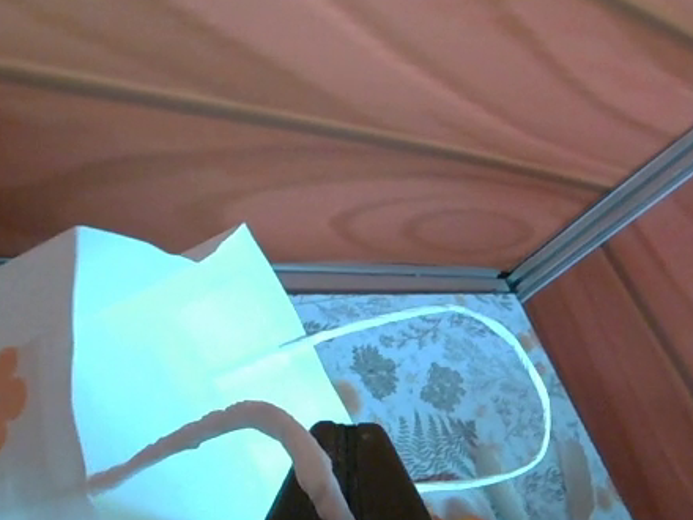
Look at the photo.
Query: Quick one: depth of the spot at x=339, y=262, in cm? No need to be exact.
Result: The depth is 73 cm.
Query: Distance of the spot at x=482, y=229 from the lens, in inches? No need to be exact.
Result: I'd estimate 31 in.
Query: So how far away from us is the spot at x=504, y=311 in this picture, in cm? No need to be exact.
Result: Its depth is about 84 cm.
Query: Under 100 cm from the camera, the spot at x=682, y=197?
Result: yes
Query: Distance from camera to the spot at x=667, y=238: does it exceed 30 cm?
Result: yes
